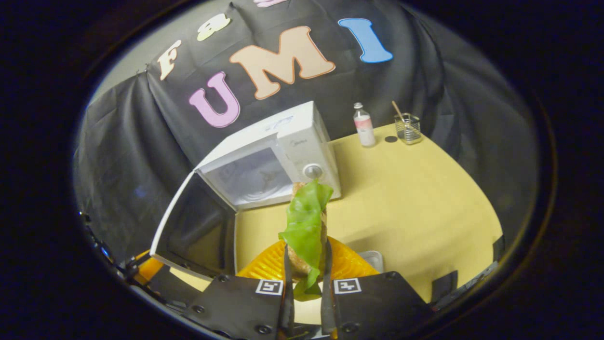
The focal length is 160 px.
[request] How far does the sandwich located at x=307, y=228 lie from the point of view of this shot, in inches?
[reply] Approximately 4.2 inches.
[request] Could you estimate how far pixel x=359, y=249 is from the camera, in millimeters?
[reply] Approximately 281 millimeters.
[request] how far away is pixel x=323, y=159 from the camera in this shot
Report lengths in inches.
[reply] About 13.7 inches.
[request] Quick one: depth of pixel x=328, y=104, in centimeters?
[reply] Roughly 60.2 centimeters.
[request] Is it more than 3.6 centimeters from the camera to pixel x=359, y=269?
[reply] yes
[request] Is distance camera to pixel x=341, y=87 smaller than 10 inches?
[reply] no
